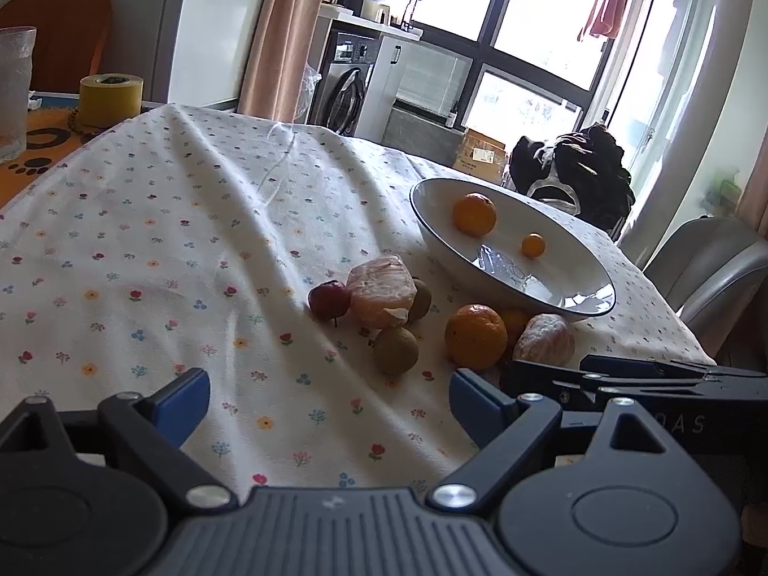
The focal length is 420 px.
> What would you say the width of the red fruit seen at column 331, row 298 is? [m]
0.024 meters
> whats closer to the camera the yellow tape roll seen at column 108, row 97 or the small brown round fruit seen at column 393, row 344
the small brown round fruit
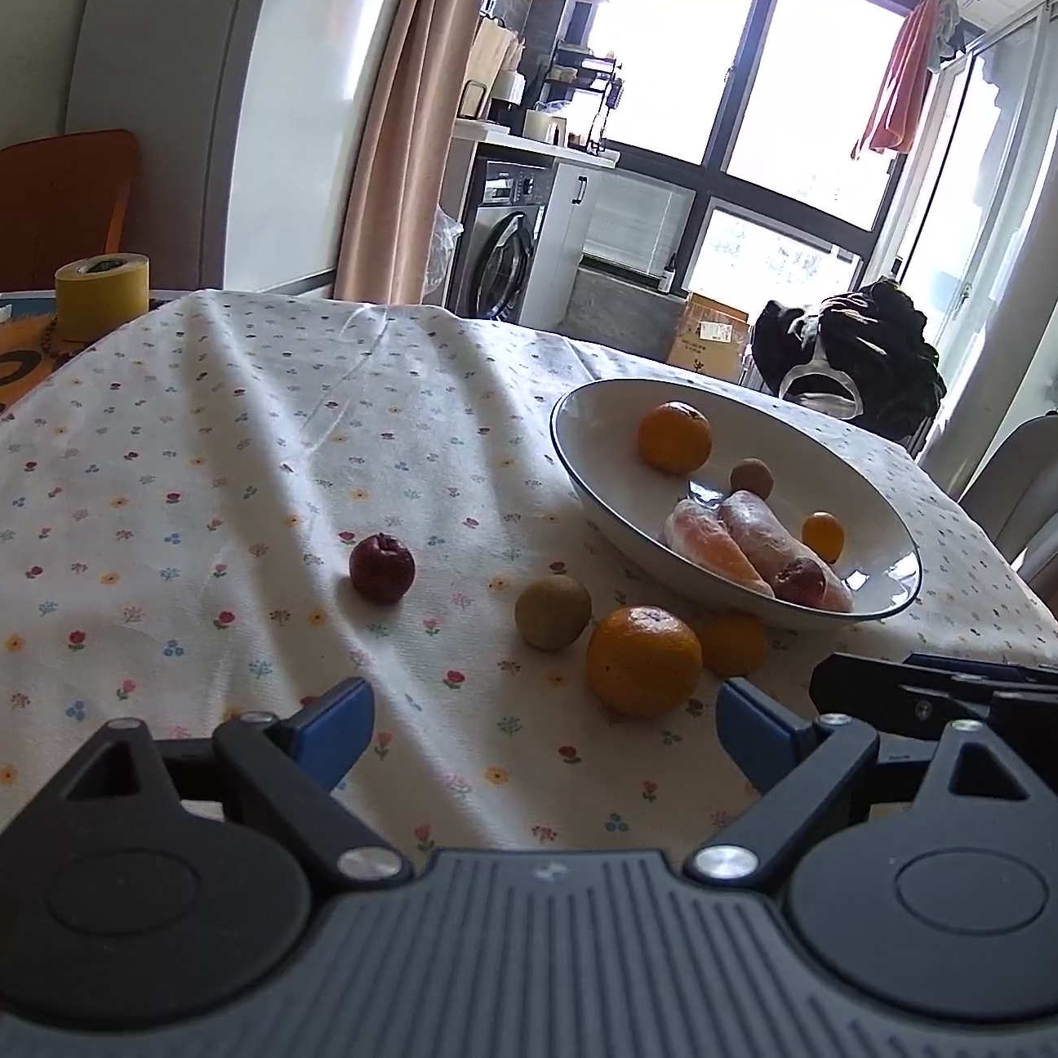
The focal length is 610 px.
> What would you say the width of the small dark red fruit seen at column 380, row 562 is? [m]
0.024 meters
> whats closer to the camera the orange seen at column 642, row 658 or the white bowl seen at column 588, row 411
the orange
